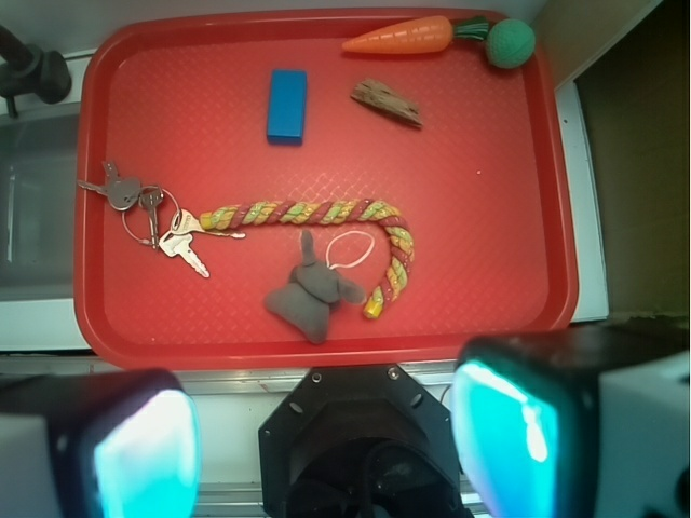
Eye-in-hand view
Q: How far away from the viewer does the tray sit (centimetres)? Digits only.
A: 28.2
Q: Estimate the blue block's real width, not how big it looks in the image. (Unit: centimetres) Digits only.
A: 3.1
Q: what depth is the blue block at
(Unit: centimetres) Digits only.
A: 28.9
